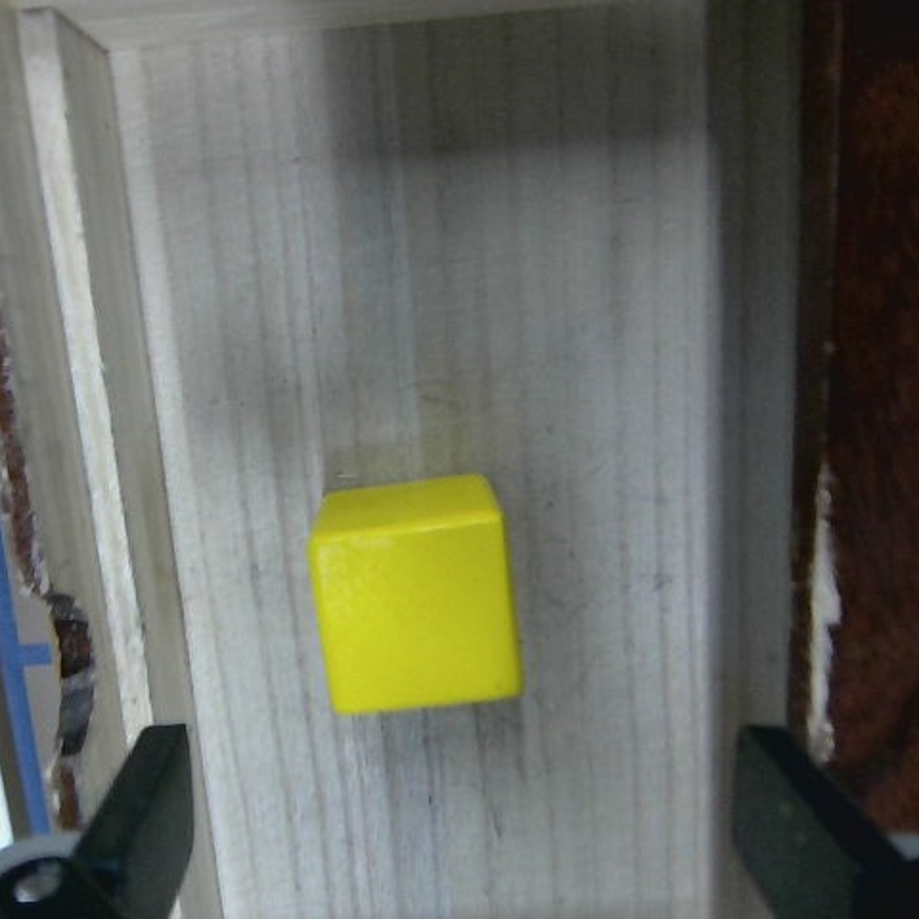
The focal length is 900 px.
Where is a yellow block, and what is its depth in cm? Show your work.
Position in the image: (410, 573)
Edges: (316, 607), (510, 583)
Apparent size = √((510 − 316)² + (607 − 583)²) = 195 px
Real size ≈ 4.5 cm
Distance = focal length × real size ÷ apparent size = 900 × 4.5 ÷ 195 = 20.8 cm
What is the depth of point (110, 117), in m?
0.233
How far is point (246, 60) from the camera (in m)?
0.233
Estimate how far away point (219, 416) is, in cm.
25.5
